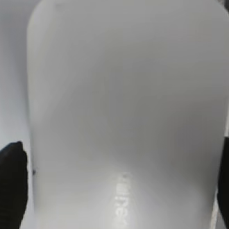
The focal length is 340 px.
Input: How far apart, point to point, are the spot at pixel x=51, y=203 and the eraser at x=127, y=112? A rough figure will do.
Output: about 4 centimeters
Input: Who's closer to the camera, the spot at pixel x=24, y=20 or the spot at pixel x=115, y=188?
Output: the spot at pixel x=115, y=188
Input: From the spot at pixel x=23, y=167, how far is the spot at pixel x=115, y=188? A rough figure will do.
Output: about 3 centimeters
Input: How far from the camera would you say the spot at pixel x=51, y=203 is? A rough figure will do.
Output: about 12 centimeters
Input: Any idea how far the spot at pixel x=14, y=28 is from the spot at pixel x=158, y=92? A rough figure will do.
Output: about 7 centimeters
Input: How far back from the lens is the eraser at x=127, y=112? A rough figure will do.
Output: about 11 centimeters
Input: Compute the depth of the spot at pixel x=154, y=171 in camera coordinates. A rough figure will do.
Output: about 11 centimeters
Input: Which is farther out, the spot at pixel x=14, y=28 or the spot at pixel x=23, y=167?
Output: the spot at pixel x=14, y=28
